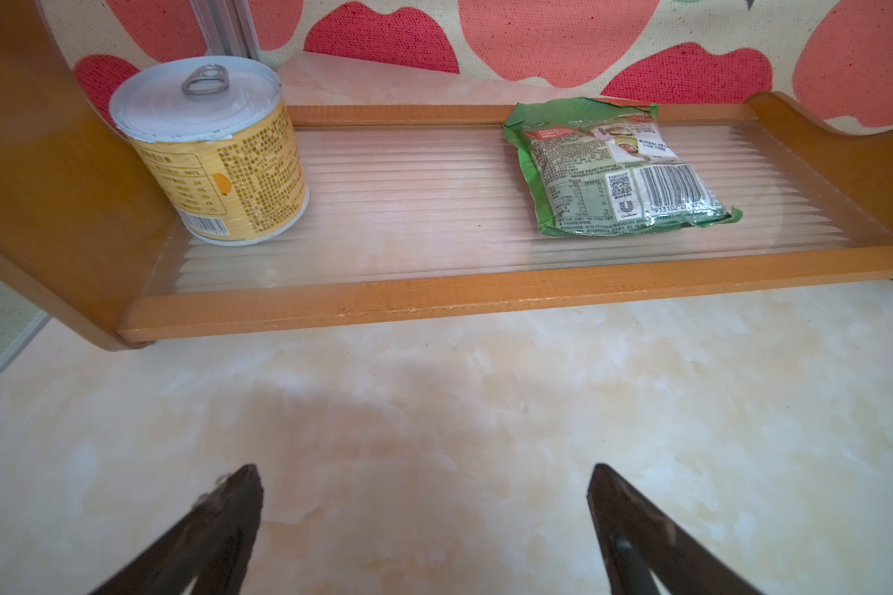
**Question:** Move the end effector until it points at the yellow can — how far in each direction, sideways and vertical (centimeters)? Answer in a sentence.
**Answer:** The horizontal and vertical correction to target the yellow can is 9.8 centimeters to the left and 7.1 centimeters up.

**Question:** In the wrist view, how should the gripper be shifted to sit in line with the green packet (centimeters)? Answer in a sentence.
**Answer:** For a straight-on approach to the green packet, shift the end effector 11.8 centimeters to the right and 6.1 centimeters up.

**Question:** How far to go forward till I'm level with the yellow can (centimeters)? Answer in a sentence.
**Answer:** Ignoring sideways offset, the yellow can is ahead of the fingertips along the tool axis by 10.3 centimeters.

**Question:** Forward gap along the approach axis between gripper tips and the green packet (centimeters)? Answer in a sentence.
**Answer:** Along where the gripper points, the separation between its tips and the green packet is 15.4 centimeters.

